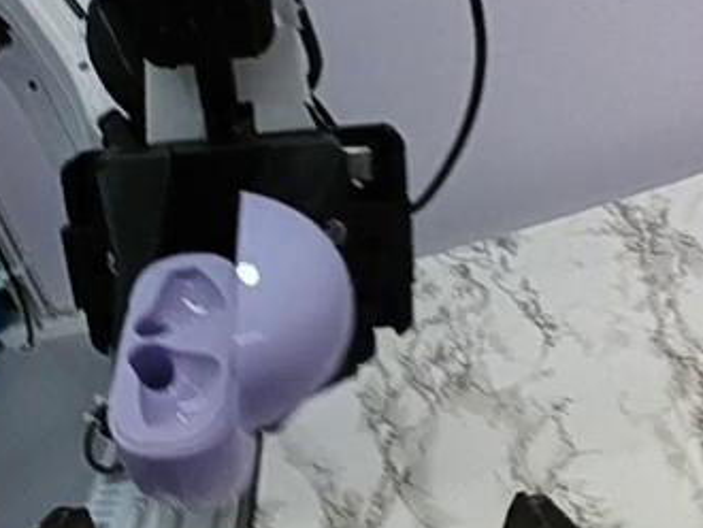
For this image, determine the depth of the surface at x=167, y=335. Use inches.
4.7 inches.
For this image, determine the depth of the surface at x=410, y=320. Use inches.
8.9 inches.
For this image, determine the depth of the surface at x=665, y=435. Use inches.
17.2 inches.
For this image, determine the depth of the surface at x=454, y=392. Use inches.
21.2 inches.
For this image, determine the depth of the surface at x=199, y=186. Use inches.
7.6 inches.
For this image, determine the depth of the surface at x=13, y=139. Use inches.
28.3 inches.
